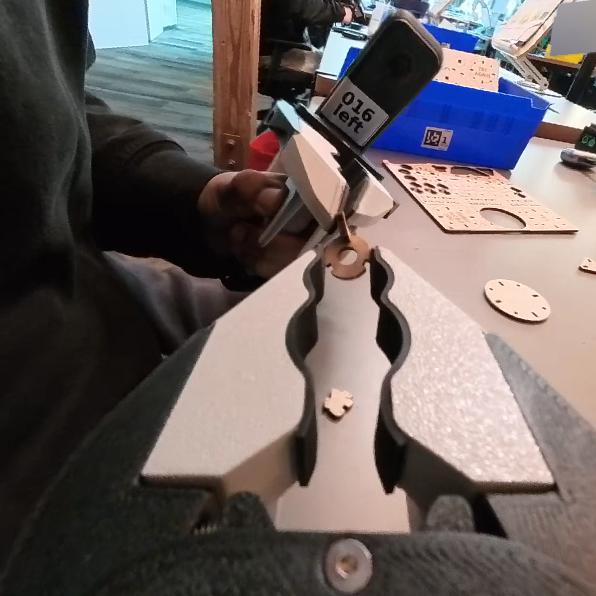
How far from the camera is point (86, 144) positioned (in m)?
0.27

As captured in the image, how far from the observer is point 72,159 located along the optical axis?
0.782 ft

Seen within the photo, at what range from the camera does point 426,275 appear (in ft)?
1.07

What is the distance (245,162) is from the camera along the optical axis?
2.10m

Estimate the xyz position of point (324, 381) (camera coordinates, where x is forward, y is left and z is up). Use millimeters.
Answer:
(232, -19, -47)

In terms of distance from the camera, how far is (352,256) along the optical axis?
15.0 centimetres

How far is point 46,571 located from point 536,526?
6.6cm

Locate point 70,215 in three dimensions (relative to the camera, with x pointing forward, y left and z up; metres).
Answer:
(0.275, 0.137, 0.052)

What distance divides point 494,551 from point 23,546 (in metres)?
0.06

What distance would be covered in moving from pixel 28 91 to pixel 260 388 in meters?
0.18

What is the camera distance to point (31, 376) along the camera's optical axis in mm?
211

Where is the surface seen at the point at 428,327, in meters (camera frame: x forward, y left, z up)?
(0.092, -0.032, -0.007)

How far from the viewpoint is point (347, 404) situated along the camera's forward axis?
215mm

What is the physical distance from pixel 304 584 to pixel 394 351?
0.06 meters

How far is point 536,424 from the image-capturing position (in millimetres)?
68

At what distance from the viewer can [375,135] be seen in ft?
0.91
